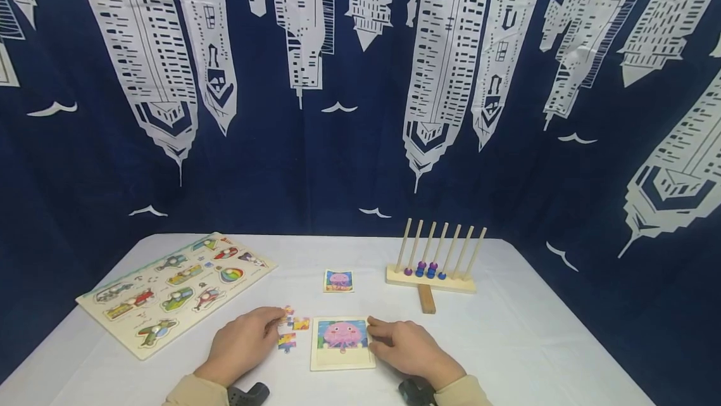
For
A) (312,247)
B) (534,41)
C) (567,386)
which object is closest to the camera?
(567,386)

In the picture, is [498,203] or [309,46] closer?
[309,46]

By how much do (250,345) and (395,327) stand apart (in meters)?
0.230

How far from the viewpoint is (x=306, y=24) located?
551 mm

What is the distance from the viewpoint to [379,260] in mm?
765

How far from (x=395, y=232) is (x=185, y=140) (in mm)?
582

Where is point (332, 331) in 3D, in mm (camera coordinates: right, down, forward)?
(-51, 265, 574)

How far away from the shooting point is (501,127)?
2.242 feet

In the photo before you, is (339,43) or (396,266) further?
(396,266)

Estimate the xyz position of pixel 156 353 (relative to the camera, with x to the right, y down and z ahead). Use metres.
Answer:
(-0.335, 0.273, 0.515)

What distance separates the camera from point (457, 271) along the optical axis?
709mm

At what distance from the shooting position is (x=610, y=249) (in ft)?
1.968

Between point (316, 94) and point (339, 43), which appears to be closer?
point (339, 43)

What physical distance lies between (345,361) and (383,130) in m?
0.519

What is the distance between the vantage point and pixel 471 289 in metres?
0.694

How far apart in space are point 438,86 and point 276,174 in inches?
16.60

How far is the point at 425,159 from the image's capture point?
2.375ft

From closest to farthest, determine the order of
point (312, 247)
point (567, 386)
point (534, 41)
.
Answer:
point (567, 386) → point (534, 41) → point (312, 247)

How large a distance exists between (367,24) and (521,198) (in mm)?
592

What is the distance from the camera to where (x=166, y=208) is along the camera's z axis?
0.742 meters

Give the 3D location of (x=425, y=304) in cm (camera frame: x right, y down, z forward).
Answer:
(13.9, 23.9, 64.4)

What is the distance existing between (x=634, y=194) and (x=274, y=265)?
0.751 meters

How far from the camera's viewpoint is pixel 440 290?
0.683 metres
